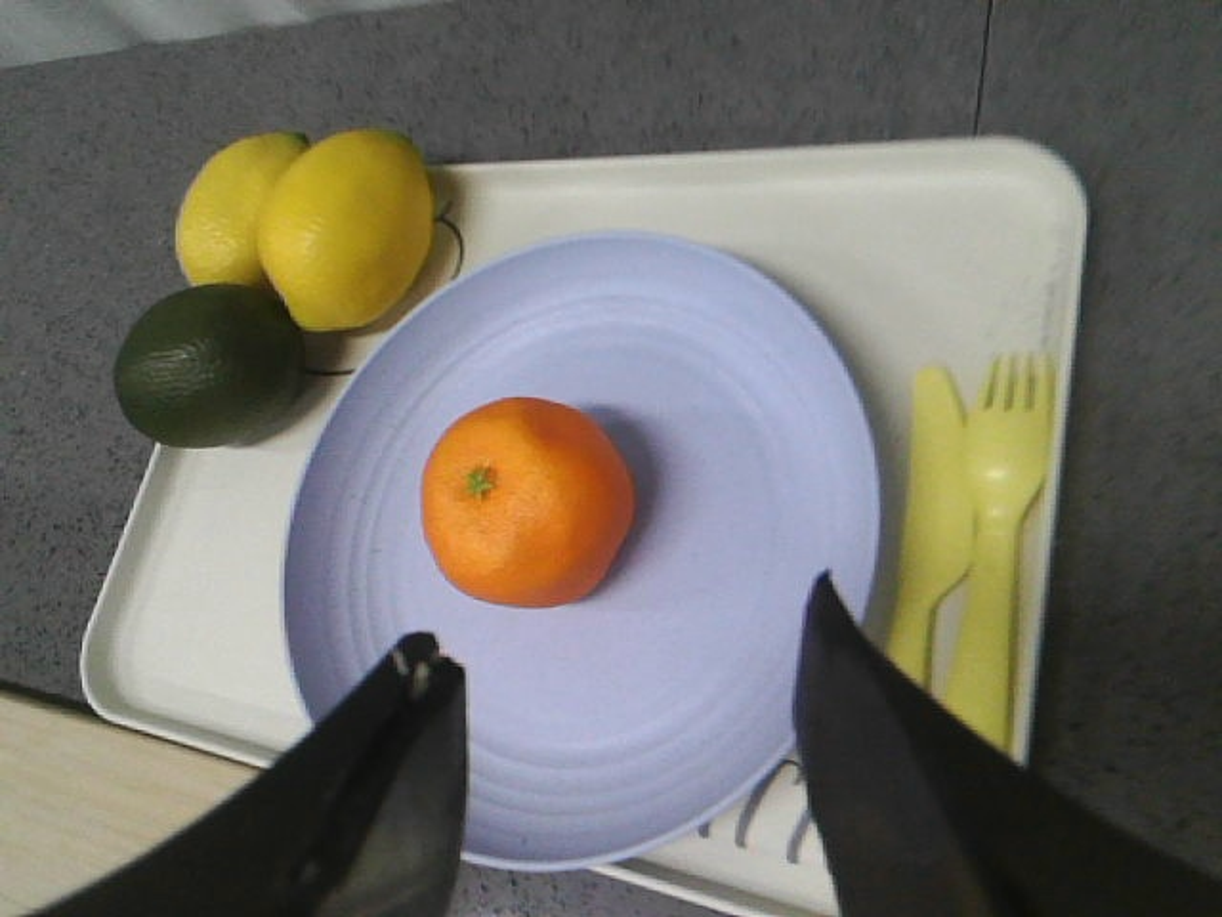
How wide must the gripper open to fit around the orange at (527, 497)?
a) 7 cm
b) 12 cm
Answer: a
